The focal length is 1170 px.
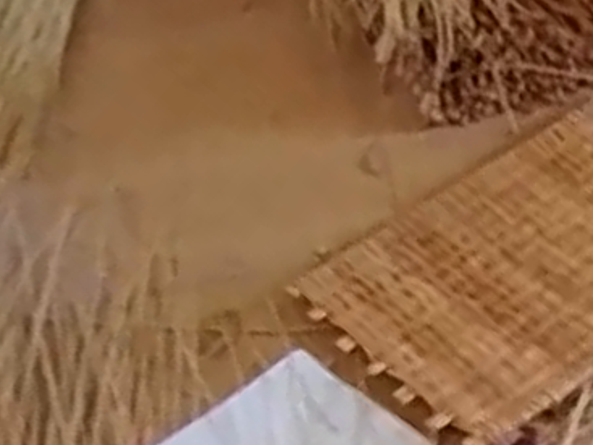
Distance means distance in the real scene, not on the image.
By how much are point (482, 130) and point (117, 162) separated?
46.1 cm

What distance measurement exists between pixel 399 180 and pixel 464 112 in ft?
0.414

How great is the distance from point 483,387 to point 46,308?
1.597 ft

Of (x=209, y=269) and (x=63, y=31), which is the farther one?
(x=63, y=31)

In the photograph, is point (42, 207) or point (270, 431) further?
point (42, 207)

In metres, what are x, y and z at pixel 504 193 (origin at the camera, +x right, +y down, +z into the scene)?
(0.247, -0.034, 1.373)

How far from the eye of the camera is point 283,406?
3.994 feet

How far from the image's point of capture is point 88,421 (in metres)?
1.207

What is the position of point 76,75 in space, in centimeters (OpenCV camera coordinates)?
(-29.7, -20.1, 162.9)

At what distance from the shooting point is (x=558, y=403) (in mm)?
1156

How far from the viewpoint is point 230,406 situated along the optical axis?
3.981 feet

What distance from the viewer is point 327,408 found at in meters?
1.211

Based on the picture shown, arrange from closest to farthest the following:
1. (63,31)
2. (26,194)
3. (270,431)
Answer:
1. (270,431)
2. (26,194)
3. (63,31)

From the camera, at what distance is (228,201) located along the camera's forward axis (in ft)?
4.776

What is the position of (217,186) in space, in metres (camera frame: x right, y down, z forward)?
(-0.097, -0.044, 1.458)

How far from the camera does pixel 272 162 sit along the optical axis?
58.58 inches

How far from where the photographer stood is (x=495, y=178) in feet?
4.581

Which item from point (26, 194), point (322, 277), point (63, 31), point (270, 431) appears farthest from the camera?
point (63, 31)

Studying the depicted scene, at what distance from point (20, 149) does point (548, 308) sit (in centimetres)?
70.0

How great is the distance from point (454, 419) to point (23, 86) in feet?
2.538

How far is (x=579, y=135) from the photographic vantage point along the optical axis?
145.0 cm

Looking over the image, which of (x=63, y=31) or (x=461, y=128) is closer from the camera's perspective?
(x=461, y=128)

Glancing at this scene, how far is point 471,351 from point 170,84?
1.954ft
